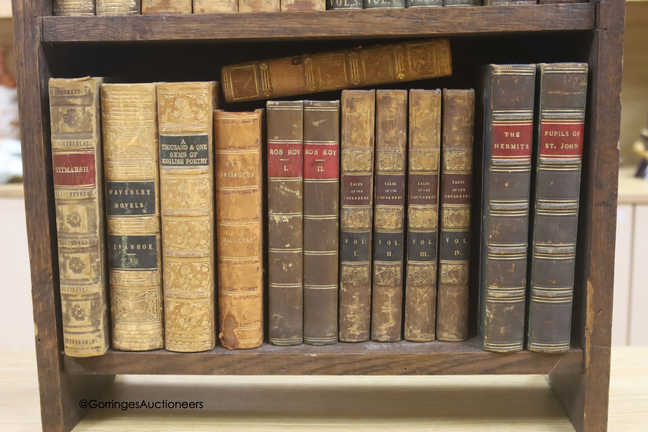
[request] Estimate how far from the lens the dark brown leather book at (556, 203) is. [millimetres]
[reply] It's 630 mm away.
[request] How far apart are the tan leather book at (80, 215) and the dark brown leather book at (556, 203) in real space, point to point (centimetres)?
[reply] 33.2 cm
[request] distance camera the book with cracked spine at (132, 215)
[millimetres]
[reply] Close to 639 mm.
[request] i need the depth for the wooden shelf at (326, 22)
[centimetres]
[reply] 61.7 cm, roughly.
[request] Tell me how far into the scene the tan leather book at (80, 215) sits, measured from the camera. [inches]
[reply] Its depth is about 24.8 in.
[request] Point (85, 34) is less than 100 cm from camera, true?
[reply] yes
